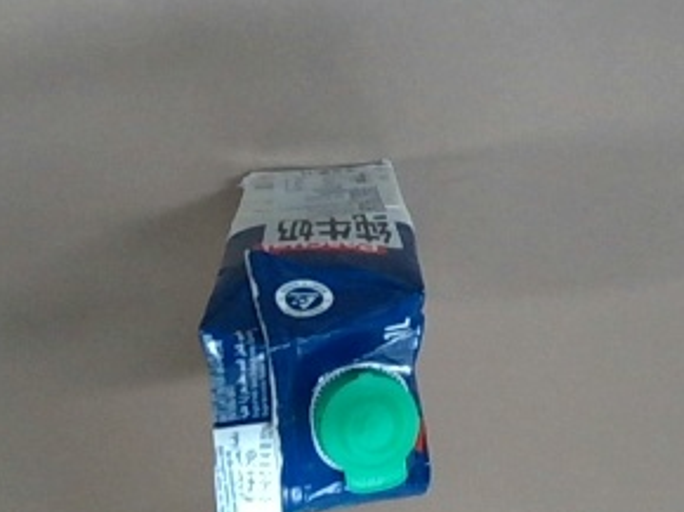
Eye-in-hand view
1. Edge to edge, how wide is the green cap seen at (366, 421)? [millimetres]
31 mm.
